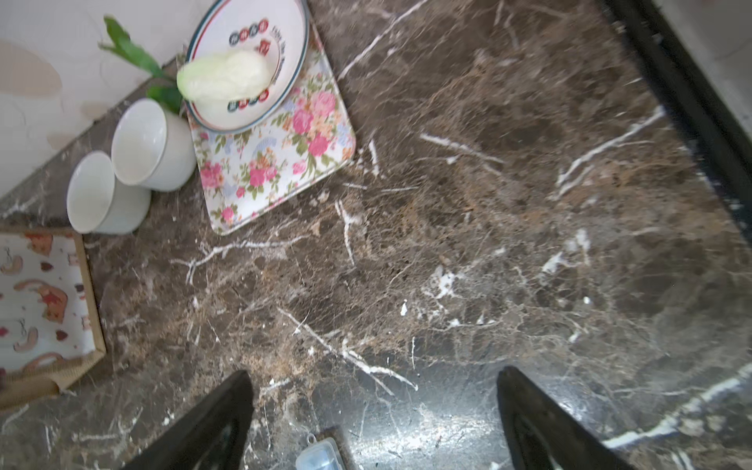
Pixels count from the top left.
The remaining forward travel before the fingers are even with the plate located at (x=284, y=61) is 32.0 cm.
For the fingertips to be even with the pale vegetable located at (x=228, y=77), the arm must advance 28.6 cm.
From the hand's current position, the pale vegetable located at (x=228, y=77) is to the left.
The fingertips would draw even with the case located at (x=320, y=453) after a forward move of 7.7 cm.
The planar move that aligns the end effector with the case located at (x=320, y=453) is 5.4 cm to the left and 20.5 cm down.
The left-right offset of the plate located at (x=284, y=61) with respect to the end effector is 11.5 cm to the left.
